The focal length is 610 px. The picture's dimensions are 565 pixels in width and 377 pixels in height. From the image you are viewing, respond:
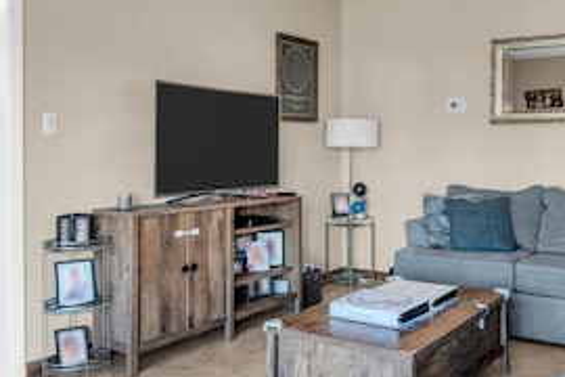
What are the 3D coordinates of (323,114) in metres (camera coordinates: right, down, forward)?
(0.37, -0.65, 5.26)

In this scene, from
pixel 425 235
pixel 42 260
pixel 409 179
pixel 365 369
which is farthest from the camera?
pixel 409 179

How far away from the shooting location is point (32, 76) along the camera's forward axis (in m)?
3.23

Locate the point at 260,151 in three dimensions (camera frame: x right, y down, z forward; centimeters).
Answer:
(-14, -27, 443)

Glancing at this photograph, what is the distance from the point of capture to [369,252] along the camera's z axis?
5.39m

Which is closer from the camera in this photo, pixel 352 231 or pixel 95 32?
pixel 95 32

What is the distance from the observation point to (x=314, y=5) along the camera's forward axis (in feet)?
16.8

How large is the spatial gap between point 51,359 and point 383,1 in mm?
3783

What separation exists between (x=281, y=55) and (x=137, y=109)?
1466 mm

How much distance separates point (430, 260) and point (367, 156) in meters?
1.67

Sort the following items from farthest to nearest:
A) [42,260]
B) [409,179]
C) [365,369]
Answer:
[409,179] > [42,260] > [365,369]

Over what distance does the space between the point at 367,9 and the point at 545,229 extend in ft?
8.21

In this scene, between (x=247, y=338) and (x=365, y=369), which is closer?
(x=365, y=369)

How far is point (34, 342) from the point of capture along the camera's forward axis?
3.29 metres

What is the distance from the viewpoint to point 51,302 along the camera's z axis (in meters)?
3.25

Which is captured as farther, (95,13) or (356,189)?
(356,189)

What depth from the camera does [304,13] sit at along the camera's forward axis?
5016 millimetres

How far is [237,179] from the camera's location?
423 centimetres

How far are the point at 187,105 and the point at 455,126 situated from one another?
225 cm

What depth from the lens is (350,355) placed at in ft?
7.71

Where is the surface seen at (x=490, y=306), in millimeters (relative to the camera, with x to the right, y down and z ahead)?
(985, 550, 2841)

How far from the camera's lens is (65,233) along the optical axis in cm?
328

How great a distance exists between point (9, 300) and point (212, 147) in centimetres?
148
